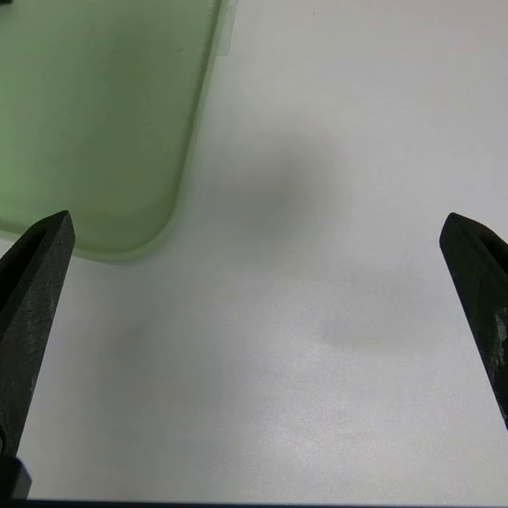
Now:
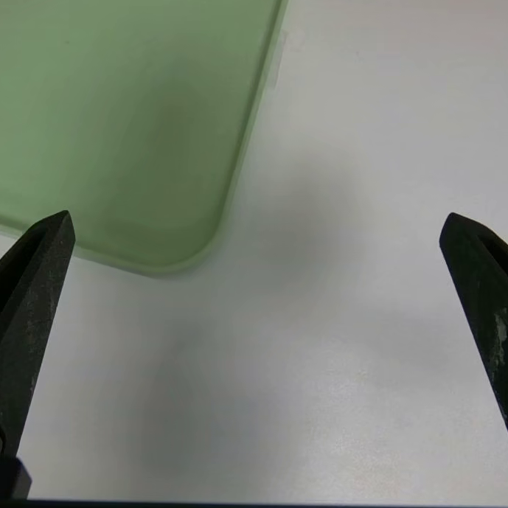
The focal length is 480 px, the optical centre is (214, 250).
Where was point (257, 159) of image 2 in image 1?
[212, 133]
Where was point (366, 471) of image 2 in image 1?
[329, 441]
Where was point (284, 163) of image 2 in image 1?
[240, 136]
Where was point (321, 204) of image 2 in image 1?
[279, 179]
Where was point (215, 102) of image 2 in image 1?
[165, 73]
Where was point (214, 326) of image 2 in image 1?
[175, 307]
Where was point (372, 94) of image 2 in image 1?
[329, 61]
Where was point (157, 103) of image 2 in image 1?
[103, 76]
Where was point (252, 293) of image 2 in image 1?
[212, 272]
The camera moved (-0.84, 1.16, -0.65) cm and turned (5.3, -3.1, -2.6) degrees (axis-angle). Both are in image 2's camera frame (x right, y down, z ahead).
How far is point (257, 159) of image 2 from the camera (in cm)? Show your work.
In image 1: (212, 133)
Lens distortion: small
With the camera's turn undone = (212, 133) rotated by (-5.3, 3.1, 2.6) degrees = (242, 180)
Parallax in y = 180 - 159 = 21 px
Pixels from centre = 180 - 250 = -70 px
Depth = (focal length · move down - pixels from centre · move ahead) / parallax = (480 · 1.16 - (-70) · (-0.65)) / 21 = (556.8 - 45.5) / 21 = 511.3 / 21 = 24.3 cm
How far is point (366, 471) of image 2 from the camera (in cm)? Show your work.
In image 1: (329, 441)
Lens distortion: small
With the camera's turn undone = (329, 441) rotated by (-5.3, 3.1, 2.6) degrees = (352, 504)
Parallax in y = 504 - 471 = 33 px
Pixels from centre = 504 - 250 = 254 px
Depth = (focal length · move down - pixels from centre · move ahead) / parallax = (480 · 1.16 - 254 · (-0.65)) / 33 = (556.8 - (-165.1)) / 33 = 721.9 / 33 = 21.9 cm
